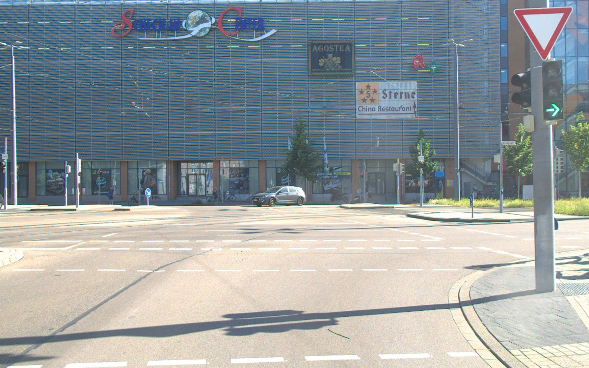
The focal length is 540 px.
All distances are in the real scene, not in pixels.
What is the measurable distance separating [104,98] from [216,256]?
56.0 metres

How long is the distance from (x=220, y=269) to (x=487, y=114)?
5810 centimetres

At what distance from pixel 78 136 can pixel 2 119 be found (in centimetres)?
936

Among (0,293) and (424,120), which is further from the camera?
(424,120)

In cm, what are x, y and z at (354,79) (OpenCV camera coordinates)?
(693, -1143, 6261)

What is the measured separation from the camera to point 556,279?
8.84 metres

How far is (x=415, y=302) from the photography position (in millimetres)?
7528

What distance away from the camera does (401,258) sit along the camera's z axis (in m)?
11.6

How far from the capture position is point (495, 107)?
224 feet

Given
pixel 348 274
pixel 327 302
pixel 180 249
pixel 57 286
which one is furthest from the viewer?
pixel 180 249

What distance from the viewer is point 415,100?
62.2 metres

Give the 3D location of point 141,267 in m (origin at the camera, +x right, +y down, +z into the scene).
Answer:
(-2.79, 1.47, 9.95)

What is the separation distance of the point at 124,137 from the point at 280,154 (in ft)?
59.1

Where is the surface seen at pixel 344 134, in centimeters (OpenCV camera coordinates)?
(580, -543, 6263)

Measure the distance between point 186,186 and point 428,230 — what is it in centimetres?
5040

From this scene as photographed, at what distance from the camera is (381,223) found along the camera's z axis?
2125 cm

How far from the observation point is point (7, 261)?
393 inches

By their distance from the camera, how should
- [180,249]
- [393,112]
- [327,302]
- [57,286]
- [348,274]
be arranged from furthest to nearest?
[393,112]
[180,249]
[348,274]
[57,286]
[327,302]

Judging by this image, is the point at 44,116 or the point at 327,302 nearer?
the point at 327,302

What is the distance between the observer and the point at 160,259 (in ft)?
36.2

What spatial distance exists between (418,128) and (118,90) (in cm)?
3471

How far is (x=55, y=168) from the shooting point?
63.9m

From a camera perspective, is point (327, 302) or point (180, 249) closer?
point (327, 302)
